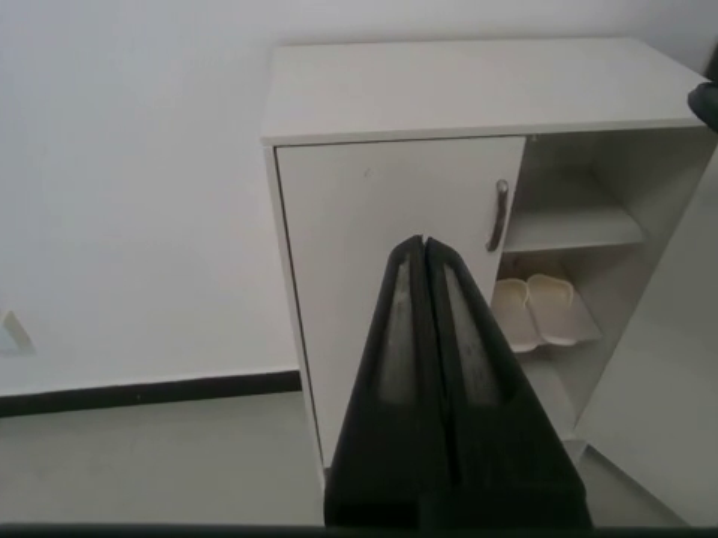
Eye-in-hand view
Find the difference in distance from the camera, point column 204, row 483 versus point column 249, row 108. About 284 mm further away.
Find the real distance, not the image one, between point column 108, row 35 and point column 249, row 108. Just about 190 mm.
I want to know how far point column 518, row 199 is from point column 397, row 39. Around 297 mm.
Estimate the distance from the camera to point column 108, row 35. Looks like 641 mm.
At what distance from the camera does point column 112, row 67 appear? Point column 112, row 67 sits about 667 mm away.
What's the distance to point column 634, row 501 from the camera position? 951 mm from the camera.
